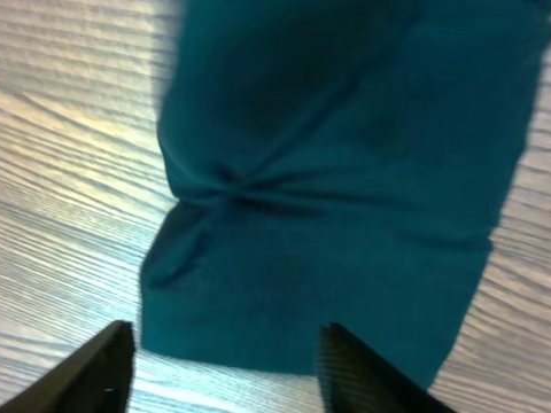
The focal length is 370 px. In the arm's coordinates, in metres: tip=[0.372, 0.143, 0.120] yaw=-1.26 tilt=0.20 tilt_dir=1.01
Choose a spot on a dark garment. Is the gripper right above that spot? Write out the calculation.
Dark garment: at (348, 103)
Where the gripper would land: (253, 204)
Offset right in the image ≈ 0.048 m
Offset up in the image ≈ 0.057 m
Image right, in the arm's axes = (cos(yaw), sin(yaw)) = (cos(-1.26), sin(-1.26)) = (0.306, -0.952)
Image up, in the arm's axes = (-sin(yaw), cos(yaw)) = (0.952, 0.306)
Move = offset right · image right + offset up · image up = 0.048 · (0.306, -0.952) + 0.057 · (0.952, 0.306) = (0.069, -0.028) m
New position = tip + move = (0.372, 0.143) + (0.069, -0.028) = (0.441, 0.115) m
Length of the move = √(0.069² + (-0.028)²) = 0.074 m
Lined up (within 0.02 m)? 0.074 ≥ 0.02, so no
